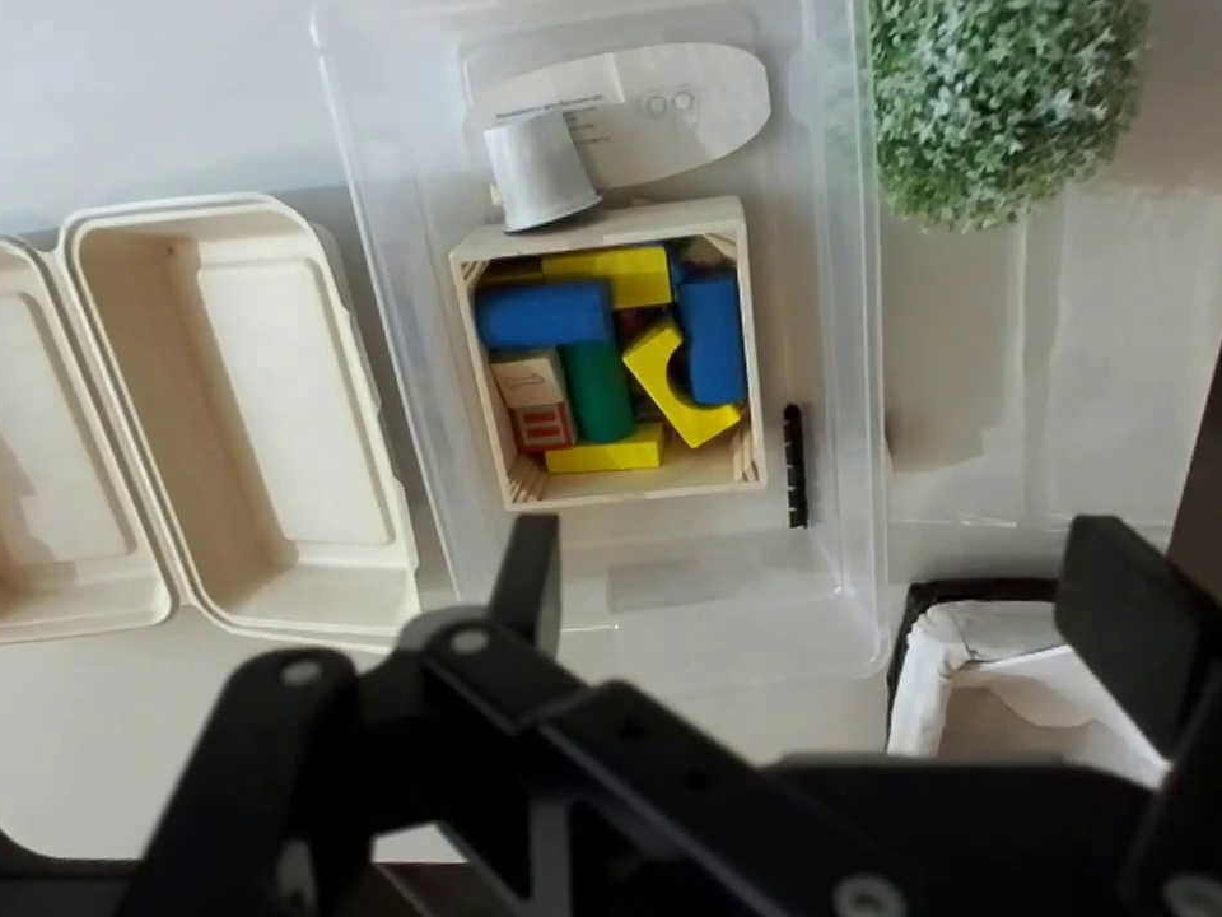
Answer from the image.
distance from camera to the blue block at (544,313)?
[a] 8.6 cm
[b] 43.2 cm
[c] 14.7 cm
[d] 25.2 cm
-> b
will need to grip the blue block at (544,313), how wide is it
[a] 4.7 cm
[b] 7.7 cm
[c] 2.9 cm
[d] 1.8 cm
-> c
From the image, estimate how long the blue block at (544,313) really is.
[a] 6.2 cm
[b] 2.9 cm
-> a
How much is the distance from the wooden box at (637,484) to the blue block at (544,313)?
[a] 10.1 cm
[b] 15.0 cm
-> a
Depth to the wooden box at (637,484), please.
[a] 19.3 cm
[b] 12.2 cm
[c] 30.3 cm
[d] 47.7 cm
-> d
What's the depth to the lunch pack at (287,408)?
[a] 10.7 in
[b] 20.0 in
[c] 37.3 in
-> b
